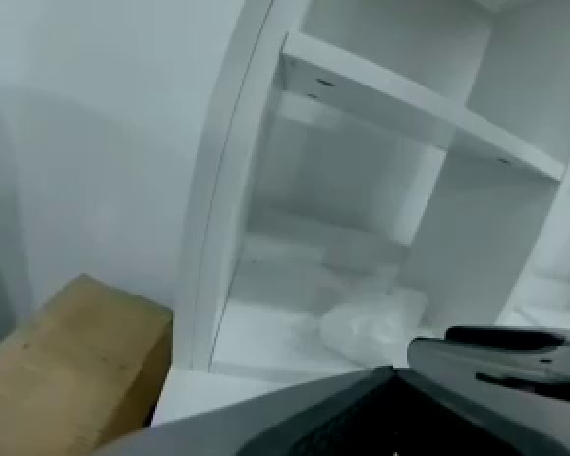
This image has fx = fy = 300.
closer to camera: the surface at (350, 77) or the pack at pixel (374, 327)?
The surface at (350, 77) is nearer the lens.
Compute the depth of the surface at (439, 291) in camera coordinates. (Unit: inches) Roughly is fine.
Looks like 14 in.
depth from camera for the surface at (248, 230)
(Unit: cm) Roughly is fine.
Close to 46 cm.
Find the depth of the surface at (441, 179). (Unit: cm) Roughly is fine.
It's about 39 cm away.
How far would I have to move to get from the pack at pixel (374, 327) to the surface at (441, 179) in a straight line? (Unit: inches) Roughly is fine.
About 10 in apart.
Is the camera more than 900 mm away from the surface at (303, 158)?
No
